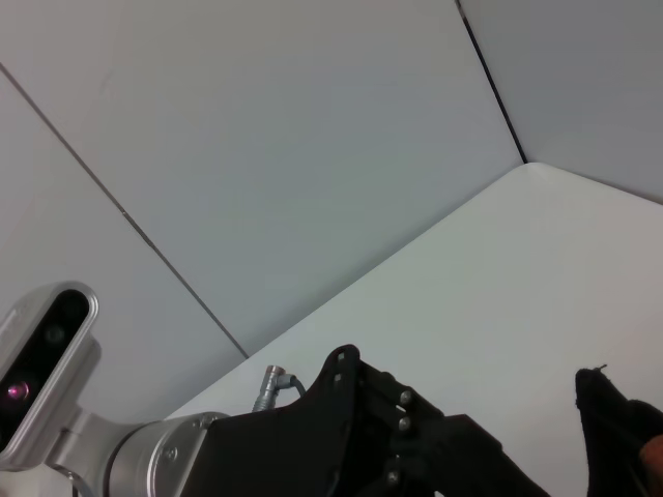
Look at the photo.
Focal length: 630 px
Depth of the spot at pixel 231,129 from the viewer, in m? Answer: About 0.642m.
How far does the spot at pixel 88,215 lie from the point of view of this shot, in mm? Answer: Maybe 623mm.
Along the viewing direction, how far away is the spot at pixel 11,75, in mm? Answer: Its depth is about 558mm.
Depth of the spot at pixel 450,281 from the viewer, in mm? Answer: I'd say 658mm.
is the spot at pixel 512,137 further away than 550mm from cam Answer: Yes.
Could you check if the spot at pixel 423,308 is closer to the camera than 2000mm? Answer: Yes.
